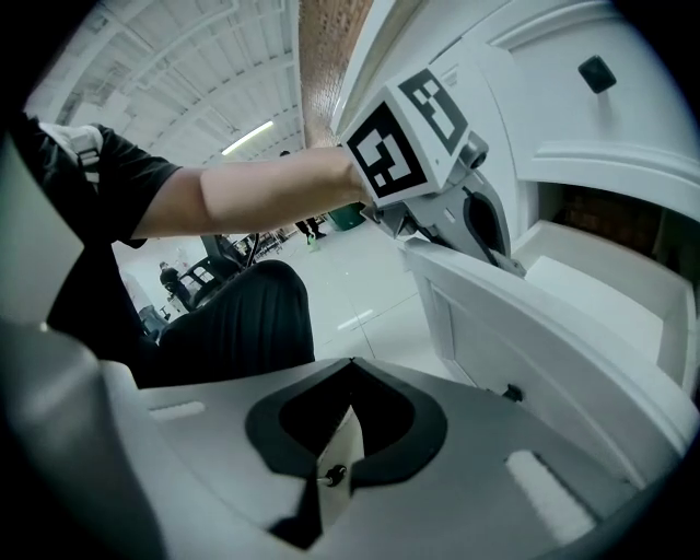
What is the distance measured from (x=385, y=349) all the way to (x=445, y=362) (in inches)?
14.30

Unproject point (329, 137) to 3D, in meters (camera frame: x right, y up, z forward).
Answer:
(-0.339, 2.130, 2.045)

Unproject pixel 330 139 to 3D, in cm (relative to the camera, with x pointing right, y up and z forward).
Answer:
(-32.3, 210.1, 206.5)

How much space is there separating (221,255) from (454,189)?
5.643 ft

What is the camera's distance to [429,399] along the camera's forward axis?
55mm

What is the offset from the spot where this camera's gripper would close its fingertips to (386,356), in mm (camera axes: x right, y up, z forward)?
(127, -219, 433)

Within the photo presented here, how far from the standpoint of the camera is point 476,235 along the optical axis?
127 mm

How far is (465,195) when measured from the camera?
12.3cm

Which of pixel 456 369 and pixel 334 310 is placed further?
pixel 334 310

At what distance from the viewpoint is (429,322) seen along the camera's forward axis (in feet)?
0.685

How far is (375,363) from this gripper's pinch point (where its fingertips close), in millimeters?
25

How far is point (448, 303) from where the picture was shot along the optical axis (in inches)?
5.35

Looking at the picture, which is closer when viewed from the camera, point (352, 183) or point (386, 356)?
point (352, 183)

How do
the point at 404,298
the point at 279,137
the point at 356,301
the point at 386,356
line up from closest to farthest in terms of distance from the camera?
1. the point at 386,356
2. the point at 404,298
3. the point at 356,301
4. the point at 279,137

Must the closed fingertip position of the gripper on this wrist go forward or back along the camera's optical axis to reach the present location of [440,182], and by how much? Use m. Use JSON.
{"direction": "back", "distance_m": 0.023}

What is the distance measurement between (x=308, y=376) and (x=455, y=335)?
0.158 m

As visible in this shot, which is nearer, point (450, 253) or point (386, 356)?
point (450, 253)

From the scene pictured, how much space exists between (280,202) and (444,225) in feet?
0.583

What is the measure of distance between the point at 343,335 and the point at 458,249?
679mm

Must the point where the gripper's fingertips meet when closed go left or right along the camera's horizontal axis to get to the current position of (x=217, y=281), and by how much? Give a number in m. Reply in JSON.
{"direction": "left", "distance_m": 1.249}

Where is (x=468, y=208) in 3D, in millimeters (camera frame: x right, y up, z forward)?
(105, 63, 125)

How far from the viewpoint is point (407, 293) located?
747 millimetres

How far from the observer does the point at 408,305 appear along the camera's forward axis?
0.685 m

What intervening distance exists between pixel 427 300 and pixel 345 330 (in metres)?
0.621

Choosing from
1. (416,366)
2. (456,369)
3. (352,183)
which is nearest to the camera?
(352,183)

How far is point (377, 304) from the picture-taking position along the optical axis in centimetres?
78.5

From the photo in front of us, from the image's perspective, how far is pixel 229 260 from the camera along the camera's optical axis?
1.346 meters
